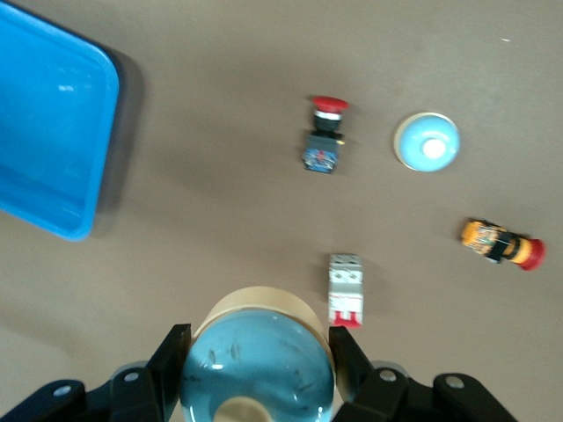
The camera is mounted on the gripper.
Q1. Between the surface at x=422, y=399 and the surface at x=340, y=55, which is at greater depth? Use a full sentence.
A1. Of the surface at x=422, y=399 and the surface at x=340, y=55, the more remote from the camera is the surface at x=340, y=55.

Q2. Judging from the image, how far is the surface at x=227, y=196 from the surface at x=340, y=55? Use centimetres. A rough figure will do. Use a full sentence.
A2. A string stretched from the surface at x=227, y=196 to the surface at x=340, y=55 would measure 21 cm.

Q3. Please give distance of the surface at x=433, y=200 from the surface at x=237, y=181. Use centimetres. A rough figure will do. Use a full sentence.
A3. The distance separating the surface at x=433, y=200 and the surface at x=237, y=181 is roughly 24 cm.

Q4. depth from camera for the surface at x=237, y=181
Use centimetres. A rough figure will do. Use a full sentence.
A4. From where the picture was taken, the surface at x=237, y=181 is about 43 cm away.

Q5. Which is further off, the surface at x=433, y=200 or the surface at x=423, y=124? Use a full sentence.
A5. As for the surface at x=433, y=200 and the surface at x=423, y=124, the farther away is the surface at x=433, y=200.

